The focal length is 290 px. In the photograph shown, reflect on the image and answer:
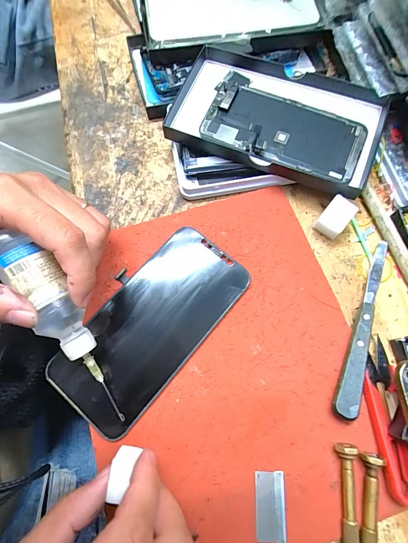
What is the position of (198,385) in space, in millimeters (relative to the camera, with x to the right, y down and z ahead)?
(-4, 83, 215)

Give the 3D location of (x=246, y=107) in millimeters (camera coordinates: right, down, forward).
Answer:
(38, -146, 262)

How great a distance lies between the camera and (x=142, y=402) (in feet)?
0.687

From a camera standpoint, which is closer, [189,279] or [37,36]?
[189,279]

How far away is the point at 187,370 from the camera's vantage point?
0.218 m

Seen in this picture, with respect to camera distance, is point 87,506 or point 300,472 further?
point 300,472

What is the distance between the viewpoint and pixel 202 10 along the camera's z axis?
1.223ft

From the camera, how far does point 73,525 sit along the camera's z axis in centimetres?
15.5

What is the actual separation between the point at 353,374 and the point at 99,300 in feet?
0.642

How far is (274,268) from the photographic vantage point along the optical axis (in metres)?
0.244

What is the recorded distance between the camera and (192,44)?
0.283 metres

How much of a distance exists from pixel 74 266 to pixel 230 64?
0.800 feet

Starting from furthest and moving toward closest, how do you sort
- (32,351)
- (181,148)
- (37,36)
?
(37,36) > (181,148) > (32,351)

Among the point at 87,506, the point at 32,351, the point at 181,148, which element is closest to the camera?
the point at 87,506

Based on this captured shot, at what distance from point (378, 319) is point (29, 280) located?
0.252 metres

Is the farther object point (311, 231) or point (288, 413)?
point (311, 231)

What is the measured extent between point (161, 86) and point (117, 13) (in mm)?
135

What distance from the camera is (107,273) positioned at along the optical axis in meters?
0.241

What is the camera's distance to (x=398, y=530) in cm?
19.1

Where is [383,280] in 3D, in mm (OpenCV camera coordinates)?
(148, 7, 242)

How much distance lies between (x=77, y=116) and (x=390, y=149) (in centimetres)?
29.8

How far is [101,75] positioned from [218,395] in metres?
0.335

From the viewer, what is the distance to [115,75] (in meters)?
0.313
